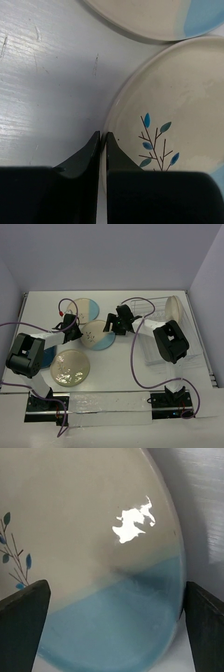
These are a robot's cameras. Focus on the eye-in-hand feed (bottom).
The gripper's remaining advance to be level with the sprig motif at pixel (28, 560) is 1.9 inches.
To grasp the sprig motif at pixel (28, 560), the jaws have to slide left.
